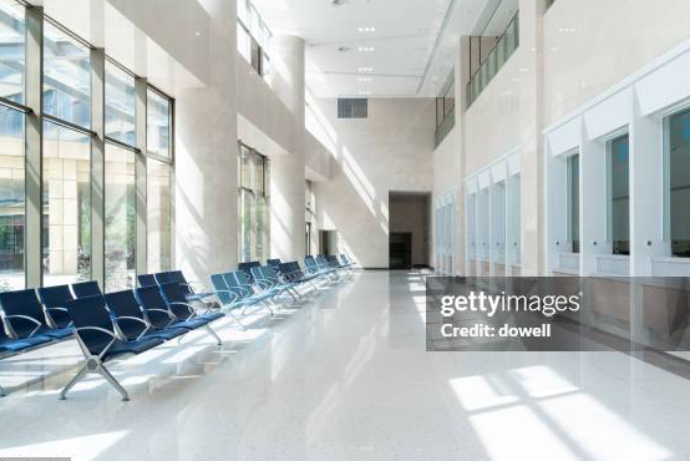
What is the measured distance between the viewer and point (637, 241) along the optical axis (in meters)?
6.84

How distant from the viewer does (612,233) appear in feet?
27.1

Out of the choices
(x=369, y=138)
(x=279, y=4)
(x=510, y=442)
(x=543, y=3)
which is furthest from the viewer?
(x=369, y=138)

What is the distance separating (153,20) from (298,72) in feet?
32.1

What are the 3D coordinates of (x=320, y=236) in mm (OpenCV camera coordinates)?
(-1059, 245, 26434)

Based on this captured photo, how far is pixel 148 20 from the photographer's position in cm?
803

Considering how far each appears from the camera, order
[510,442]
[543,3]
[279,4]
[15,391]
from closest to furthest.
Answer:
[510,442], [15,391], [543,3], [279,4]

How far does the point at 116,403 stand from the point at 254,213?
13.4 m

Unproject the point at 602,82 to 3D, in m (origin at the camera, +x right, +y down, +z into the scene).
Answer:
(3.29, -1.89, 7.66)

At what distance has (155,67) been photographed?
371 inches

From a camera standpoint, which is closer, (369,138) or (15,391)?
(15,391)

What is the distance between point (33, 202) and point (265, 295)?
12.0 feet

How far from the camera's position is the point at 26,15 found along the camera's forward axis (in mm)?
7037

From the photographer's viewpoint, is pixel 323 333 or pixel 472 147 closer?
pixel 323 333

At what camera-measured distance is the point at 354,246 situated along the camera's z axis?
26.0m

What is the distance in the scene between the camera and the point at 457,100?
18128 millimetres

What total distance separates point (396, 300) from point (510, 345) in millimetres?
5480

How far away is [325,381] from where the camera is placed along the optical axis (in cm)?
528

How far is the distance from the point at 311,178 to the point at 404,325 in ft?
55.0

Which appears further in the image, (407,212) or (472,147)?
(407,212)

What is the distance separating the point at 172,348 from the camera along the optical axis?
7.04m

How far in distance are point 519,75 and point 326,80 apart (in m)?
12.6

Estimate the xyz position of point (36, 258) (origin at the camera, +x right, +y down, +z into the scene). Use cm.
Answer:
(-365, 33, 723)
